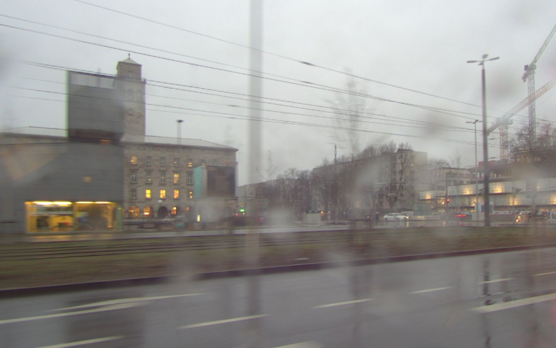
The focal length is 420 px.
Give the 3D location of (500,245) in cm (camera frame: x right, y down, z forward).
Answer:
(774, 238, 1415)

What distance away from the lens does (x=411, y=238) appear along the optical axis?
17.0m

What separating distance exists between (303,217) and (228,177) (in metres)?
24.7

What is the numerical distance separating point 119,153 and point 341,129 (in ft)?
97.4

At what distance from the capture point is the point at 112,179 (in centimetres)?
3769

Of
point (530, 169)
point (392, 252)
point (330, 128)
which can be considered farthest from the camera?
point (530, 169)

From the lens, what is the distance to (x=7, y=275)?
856cm

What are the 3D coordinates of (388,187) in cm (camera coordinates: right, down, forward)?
(1239, 144, 4619)

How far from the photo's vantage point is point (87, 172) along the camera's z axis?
36.8 meters

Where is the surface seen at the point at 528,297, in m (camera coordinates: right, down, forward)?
(4.16, 1.96, 6.66)

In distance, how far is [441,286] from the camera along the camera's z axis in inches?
297

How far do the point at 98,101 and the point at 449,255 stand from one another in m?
34.2

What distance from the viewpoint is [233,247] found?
46.7 ft

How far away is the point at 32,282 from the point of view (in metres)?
7.87

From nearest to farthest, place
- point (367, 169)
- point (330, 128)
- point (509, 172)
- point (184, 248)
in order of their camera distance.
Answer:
point (330, 128)
point (184, 248)
point (367, 169)
point (509, 172)

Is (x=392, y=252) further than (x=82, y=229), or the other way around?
(x=82, y=229)

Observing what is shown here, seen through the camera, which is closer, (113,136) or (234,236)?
(234,236)

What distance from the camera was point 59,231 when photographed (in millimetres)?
35491

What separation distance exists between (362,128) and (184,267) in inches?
279

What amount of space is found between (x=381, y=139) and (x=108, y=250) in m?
9.91

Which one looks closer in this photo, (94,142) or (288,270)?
(288,270)

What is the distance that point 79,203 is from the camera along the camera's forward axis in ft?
120

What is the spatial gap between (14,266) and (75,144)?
28.9m
